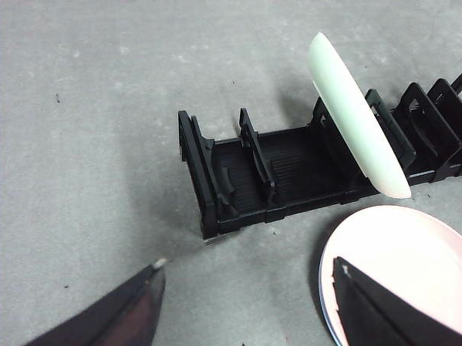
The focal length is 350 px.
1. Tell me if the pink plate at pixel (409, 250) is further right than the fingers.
yes
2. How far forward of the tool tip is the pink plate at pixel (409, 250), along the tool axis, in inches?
10.0 inches
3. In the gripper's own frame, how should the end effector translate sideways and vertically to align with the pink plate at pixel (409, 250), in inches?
right: 7.3 inches, down: 5.7 inches
